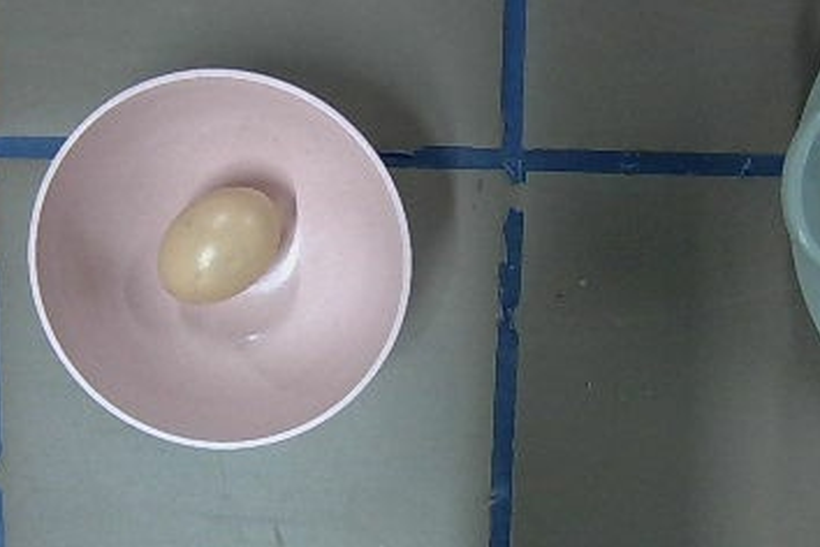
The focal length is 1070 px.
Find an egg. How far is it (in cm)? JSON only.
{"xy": [223, 239], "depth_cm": 44.4}
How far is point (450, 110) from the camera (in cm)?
47.6
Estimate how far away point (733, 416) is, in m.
0.497
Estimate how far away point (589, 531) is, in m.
0.507
